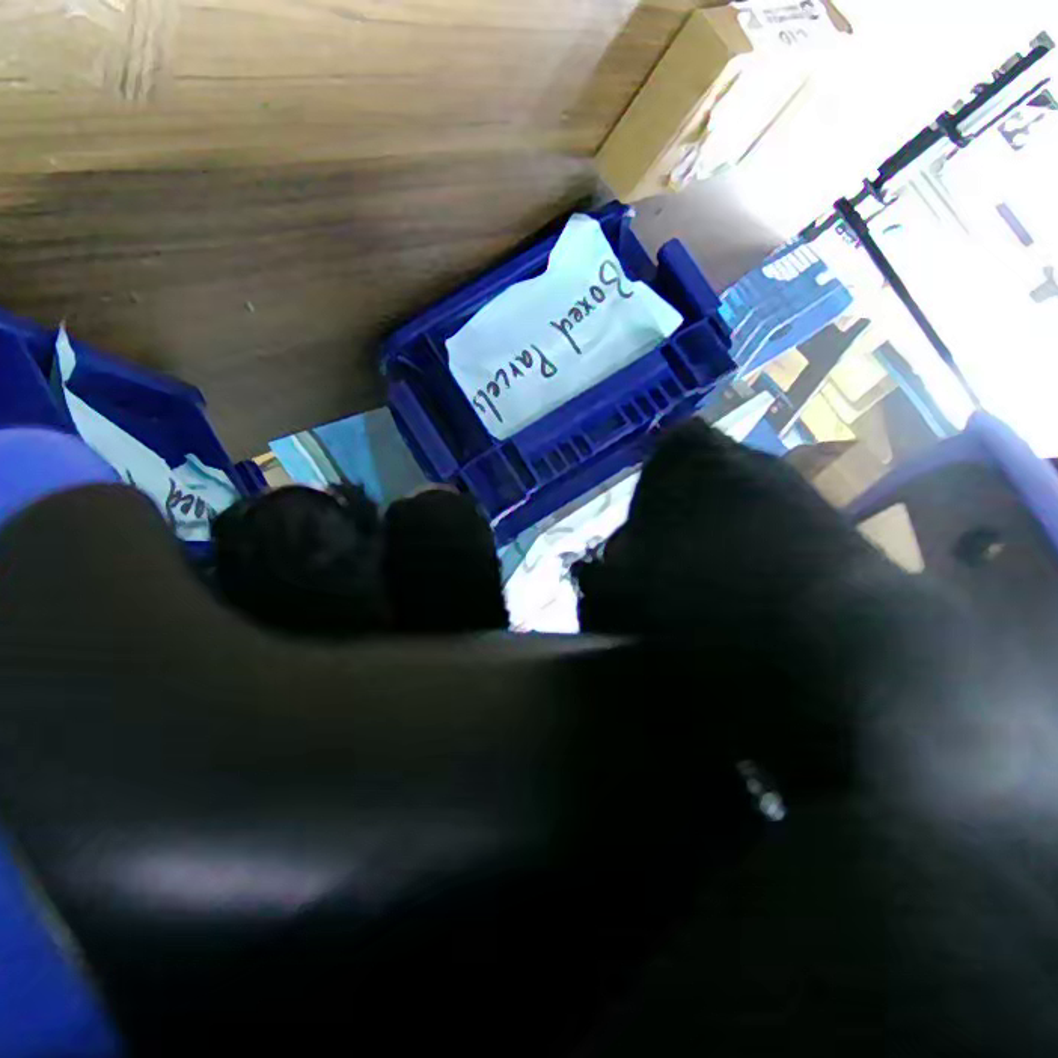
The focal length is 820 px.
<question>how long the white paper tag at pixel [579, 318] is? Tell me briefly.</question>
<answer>Roughly 122 mm at its longest.</answer>
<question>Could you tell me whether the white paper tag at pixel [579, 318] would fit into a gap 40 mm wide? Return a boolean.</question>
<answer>false</answer>
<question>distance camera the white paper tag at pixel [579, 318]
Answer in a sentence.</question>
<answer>It's roughly 507 mm from the lens.</answer>
